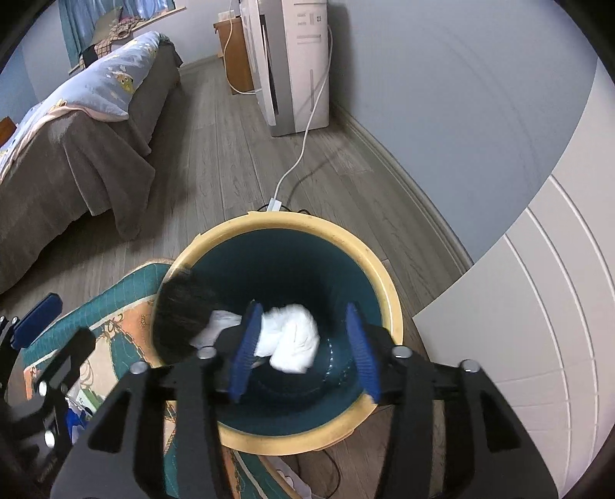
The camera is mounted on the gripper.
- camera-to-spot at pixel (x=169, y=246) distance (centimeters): 59.2
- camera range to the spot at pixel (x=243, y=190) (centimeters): 68.0
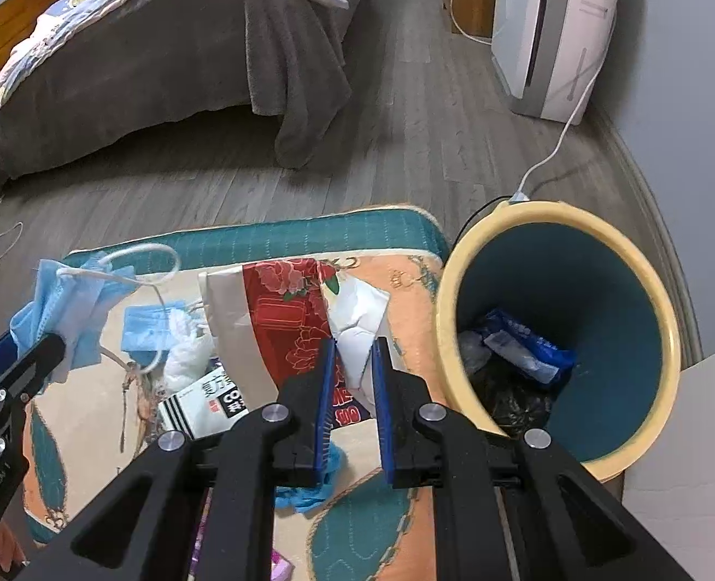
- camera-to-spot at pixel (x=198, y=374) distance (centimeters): 26.2
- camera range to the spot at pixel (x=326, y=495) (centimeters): 21.0
